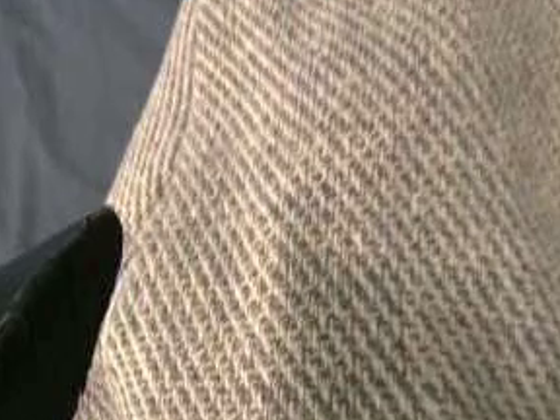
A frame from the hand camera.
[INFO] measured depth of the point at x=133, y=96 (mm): 360
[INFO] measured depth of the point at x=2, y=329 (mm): 87
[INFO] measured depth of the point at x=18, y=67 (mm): 409
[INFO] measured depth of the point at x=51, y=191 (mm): 366
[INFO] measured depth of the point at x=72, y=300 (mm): 107
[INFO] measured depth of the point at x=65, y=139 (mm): 373
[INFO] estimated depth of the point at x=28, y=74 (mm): 403
